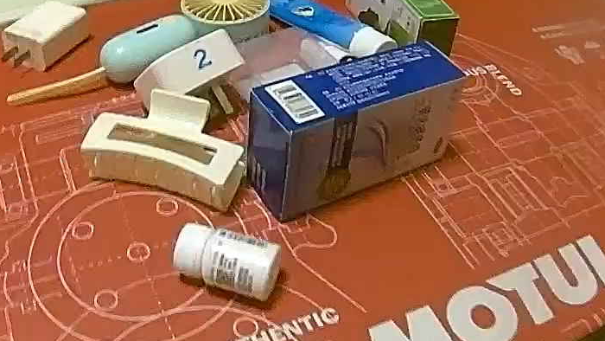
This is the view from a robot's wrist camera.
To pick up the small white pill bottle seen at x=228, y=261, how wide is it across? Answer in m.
My estimate is 0.028 m.
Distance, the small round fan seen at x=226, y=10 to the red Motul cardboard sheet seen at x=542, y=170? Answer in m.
About 0.238 m apart.
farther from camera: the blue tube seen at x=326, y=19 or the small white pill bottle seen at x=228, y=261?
Probably the blue tube.
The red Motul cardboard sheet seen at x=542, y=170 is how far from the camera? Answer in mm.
Close to 388 mm.
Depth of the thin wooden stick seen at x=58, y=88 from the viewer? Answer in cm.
It's 40.0 cm away.
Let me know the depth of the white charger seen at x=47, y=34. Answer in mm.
Estimated at 415 mm.
